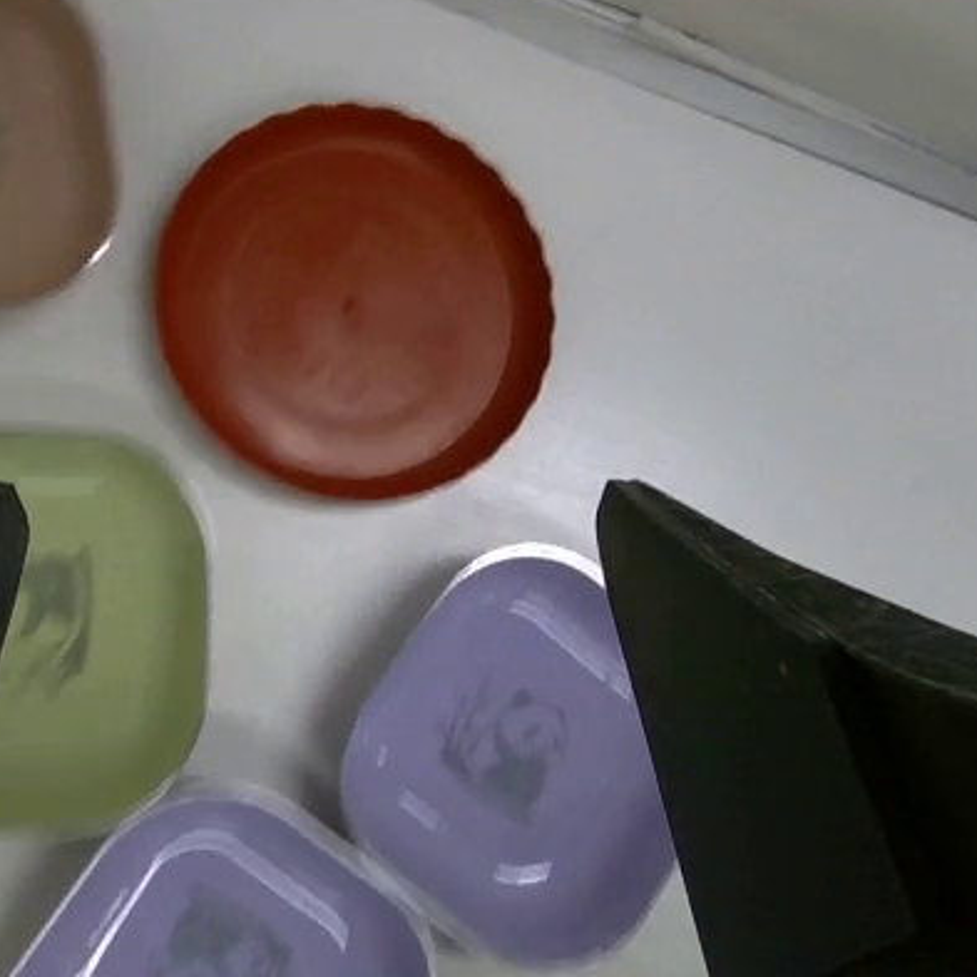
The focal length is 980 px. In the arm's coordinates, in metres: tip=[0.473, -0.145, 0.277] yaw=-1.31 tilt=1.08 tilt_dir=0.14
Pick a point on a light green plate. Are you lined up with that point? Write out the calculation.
Light green plate: at (98, 697)
Where the gripper would land if it went straight down: (195, 544)
Gap right in the picture ≈ -0.035 m
Gap up in the picture ≈ -0.059 m
Picture right, in the arm's axes = (cos(yaw), sin(yaw)) = (cos(-1.31), sin(-1.31)) = (0.258, -0.966)
Picture up, in the arm's axes = (-sin(yaw), cos(yaw)) = (0.966, 0.258)
Move = gap right * picture right + gap up * picture up = -0.035 * (0.258, -0.966) + (-0.059) * (0.966, 0.258) = (-0.066, 0.019) m
Target = tip + move = (0.473, -0.145) + (-0.066, 0.019) = (0.407, -0.126) m
Length of the move = sqrt((-0.066)^2 + 0.019^2) = 0.069 m
Lined up (within 0.02 m)? 0.069 >= 0.02, so no
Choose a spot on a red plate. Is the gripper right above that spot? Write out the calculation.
Red plate: at (356, 294)
Where the gripper would land if it went straight down: (195, 544)
Gap right in the picture ≈ 0.069 m
Gap up in the picture ≈ 0.108 m
Picture right, in the arm's axes = (cos(yaw), sin(yaw)) = (cos(-1.31), sin(-1.31)) = (0.258, -0.966)
Picture up, in the arm's axes = (-sin(yaw), cos(yaw)) = (0.966, 0.258)
Move = gap right * picture right + gap up * picture up = 0.069 * (0.258, -0.966) + 0.108 * (0.966, 0.258) = (0.122, -0.039) m
Target = tip + move = (0.473, -0.145) + (0.122, -0.039) = (0.595, -0.184) m
Length of the move = sqrt(0.122^2 + (-0.039)^2) = 0.128 m
Lined up (within 0.02 m)? 0.128 >= 0.02, so no
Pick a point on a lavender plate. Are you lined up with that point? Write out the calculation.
Lavender plate: at (500, 784)
Where the gripper would land if it went straight down: (195, 544)
Gap right in the picture ≈ 0.132 m
Gap up in the picture ≈ -0.100 m
Picture right, in the arm's axes = (cos(yaw), sin(yaw)) = (cos(-1.31), sin(-1.31)) = (0.258, -0.966)
Picture up, in the arm's axes = (-sin(yaw), cos(yaw)) = (0.966, 0.258)
Move = gap right * picture right + gap up * picture up = 0.132 * (0.258, -0.966) + (-0.100) * (0.966, 0.258) = (-0.063, -0.153) m
Target = tip + move = (0.473, -0.145) + (-0.063, -0.153) = (0.410, -0.298) m
Length of the move = sqrt((-0.063)^2 + (-0.153)^2) = 0.165 m
Lined up (within 0.02 m)? 0.165 >= 0.02, so no
